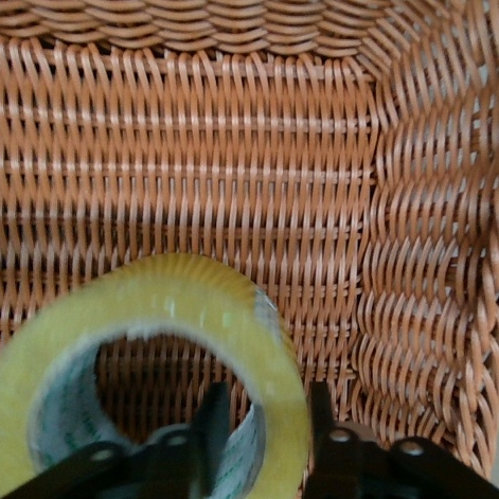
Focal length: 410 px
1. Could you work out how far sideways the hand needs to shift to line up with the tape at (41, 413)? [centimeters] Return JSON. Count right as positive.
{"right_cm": -7.2}
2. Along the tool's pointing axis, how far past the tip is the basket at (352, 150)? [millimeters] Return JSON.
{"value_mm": 19}
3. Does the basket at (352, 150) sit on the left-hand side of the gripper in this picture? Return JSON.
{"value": false}
